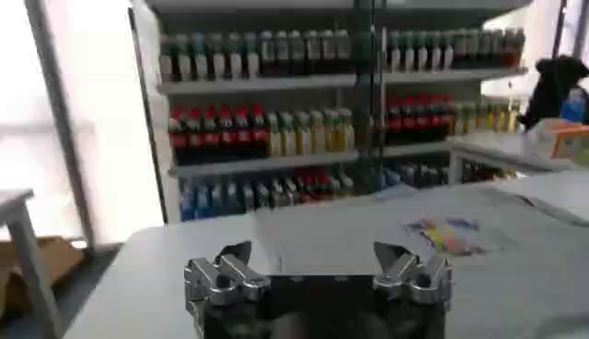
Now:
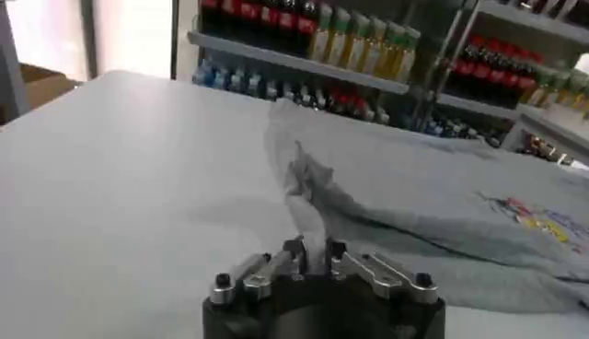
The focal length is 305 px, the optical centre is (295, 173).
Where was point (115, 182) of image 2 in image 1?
[171, 307]
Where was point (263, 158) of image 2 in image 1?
[256, 259]
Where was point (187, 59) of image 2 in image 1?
[172, 191]
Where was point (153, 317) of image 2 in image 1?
out of view
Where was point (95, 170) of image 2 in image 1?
[155, 304]
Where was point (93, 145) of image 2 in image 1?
[146, 288]
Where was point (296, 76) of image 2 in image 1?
[266, 173]
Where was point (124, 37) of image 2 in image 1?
[110, 186]
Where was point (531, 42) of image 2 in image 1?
[439, 86]
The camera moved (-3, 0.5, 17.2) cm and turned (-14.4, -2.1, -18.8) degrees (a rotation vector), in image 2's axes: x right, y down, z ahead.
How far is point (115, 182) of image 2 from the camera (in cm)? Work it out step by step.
In image 1: (171, 307)
Lens distortion: small
Without the rotation = (171, 307) rotated by (14.4, 2.1, 18.8) degrees = (168, 182)
Disparity in x = 168 - 115 = 53 px
Pixels from centre = 168 - 295 = -127 px
Depth = (focal length × move right - pixels from centre × move ahead) / disparity = (305 × (-3) - (-127) × 17.2) / 53 = (-915 - (-2184.4)) / 53 = 1269.4 / 53 = 24.0 cm
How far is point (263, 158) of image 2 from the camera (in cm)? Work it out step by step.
In image 1: (256, 259)
Lens distortion: small
Without the rotation = (256, 259) rotated by (14.4, 2.1, 18.8) degrees = (256, 167)
Disparity in y = 167 - 158 = 9 px, too small to triangulate
Estimated depth ≈ 32.9 cm
